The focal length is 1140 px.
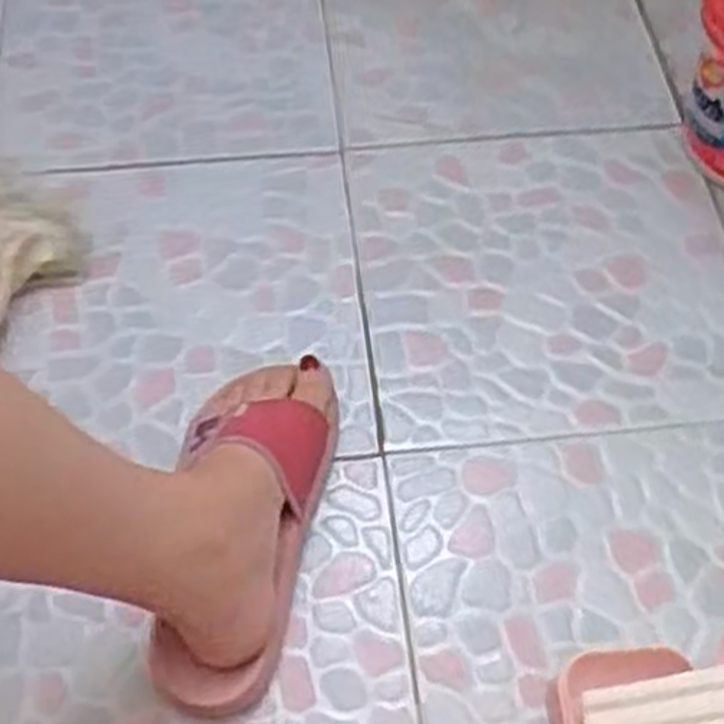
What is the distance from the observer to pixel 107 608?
0.711 metres

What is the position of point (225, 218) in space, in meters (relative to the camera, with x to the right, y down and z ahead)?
(-0.107, -0.113, 0.896)

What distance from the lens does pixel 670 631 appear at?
0.705 metres

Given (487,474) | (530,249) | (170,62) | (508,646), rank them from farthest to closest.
1. (170,62)
2. (530,249)
3. (487,474)
4. (508,646)

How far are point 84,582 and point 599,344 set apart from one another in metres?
0.421

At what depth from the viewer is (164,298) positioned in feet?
2.792

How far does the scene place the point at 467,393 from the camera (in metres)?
0.804

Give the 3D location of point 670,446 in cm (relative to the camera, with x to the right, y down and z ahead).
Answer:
(21.4, 5.9, 78.2)

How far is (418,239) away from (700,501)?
29.0 cm

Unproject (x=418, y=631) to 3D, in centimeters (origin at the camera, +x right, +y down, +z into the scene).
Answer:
(3.5, 16.8, 70.9)

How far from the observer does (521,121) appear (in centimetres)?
94.7

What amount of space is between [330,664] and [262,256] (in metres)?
0.328

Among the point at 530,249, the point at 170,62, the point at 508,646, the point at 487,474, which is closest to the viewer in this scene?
the point at 508,646

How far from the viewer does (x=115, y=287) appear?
852 millimetres

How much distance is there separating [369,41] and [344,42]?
0.023 metres

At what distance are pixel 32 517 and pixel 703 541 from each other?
447 mm

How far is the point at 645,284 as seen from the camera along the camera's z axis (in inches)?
33.60

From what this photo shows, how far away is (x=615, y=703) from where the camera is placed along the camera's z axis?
64.3 cm

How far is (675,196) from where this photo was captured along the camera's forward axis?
0.914m

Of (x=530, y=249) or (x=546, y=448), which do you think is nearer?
(x=546, y=448)

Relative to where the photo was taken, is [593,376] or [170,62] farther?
[170,62]

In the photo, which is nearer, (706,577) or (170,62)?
(706,577)

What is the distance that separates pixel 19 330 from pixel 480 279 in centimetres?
33.9
